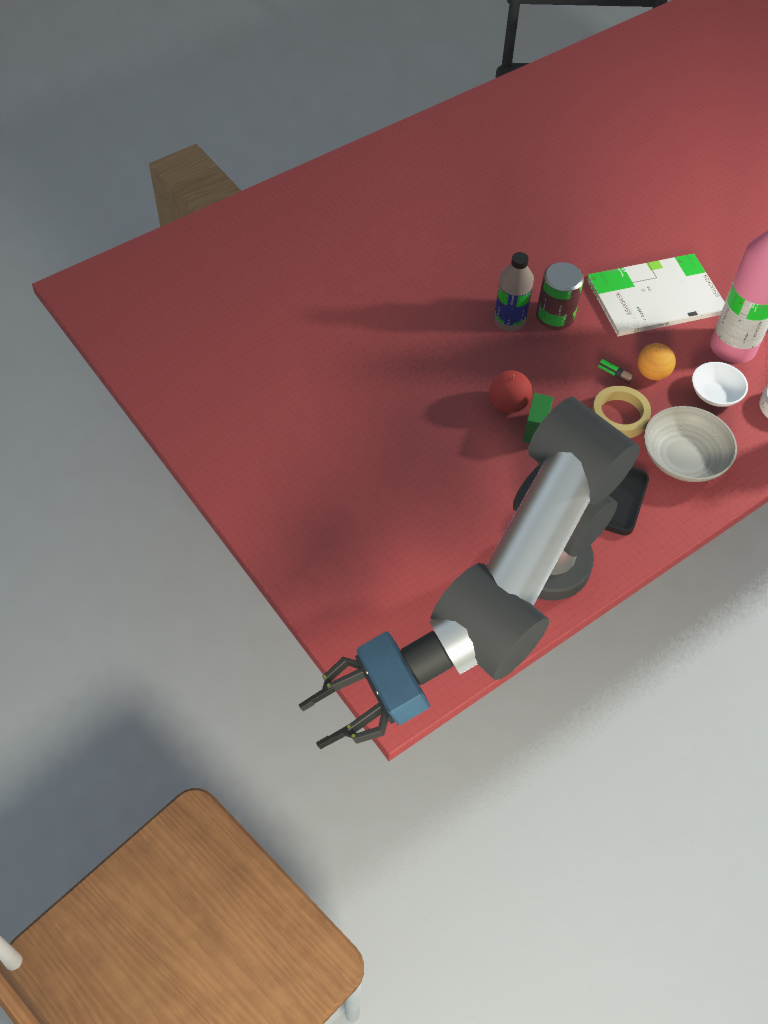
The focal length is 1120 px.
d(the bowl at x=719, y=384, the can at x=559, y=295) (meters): 0.34
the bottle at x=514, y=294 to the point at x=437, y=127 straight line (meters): 0.62
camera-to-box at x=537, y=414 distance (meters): 1.93
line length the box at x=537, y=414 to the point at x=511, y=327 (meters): 0.26
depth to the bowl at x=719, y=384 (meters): 2.05
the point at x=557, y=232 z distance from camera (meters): 2.28
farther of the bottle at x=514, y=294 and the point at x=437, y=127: point at x=437, y=127
